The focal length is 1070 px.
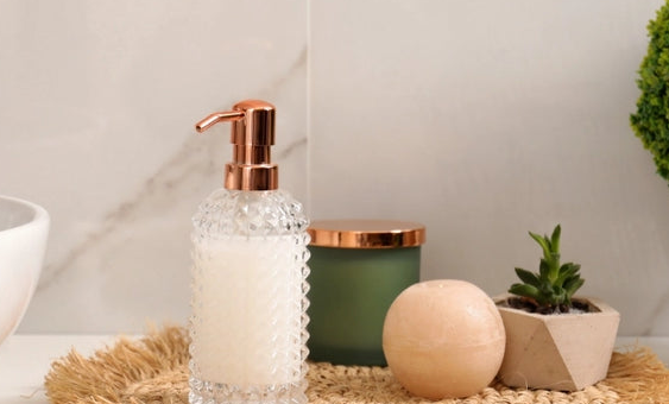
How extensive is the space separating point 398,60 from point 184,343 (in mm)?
305

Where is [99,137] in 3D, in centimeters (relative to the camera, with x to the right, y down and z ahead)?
(-20, -6, 91)

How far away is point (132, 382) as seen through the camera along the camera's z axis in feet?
2.43

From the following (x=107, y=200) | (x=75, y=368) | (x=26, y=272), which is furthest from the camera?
(x=107, y=200)

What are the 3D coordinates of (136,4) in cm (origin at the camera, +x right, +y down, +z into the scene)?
(-17, -17, 90)

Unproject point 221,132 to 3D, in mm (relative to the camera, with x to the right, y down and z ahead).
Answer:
(-98, -60, 921)

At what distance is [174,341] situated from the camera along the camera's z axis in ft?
2.72

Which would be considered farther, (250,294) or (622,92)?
(622,92)

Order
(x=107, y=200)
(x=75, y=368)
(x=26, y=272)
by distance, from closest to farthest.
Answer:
1. (x=26, y=272)
2. (x=75, y=368)
3. (x=107, y=200)

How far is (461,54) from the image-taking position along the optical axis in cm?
93

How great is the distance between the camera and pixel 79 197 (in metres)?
0.92

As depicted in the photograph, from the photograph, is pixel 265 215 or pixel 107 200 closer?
pixel 265 215

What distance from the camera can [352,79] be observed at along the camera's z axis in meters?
0.92

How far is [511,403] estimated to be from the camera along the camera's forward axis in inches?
27.9

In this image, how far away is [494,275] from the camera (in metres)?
0.95

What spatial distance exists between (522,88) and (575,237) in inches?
5.4

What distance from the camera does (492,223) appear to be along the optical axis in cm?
94

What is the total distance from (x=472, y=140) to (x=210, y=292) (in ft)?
1.15

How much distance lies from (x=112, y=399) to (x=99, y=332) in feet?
0.85

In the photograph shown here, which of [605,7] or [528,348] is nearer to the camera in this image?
[528,348]

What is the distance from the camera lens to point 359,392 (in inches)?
28.9

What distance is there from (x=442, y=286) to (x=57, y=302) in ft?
1.24
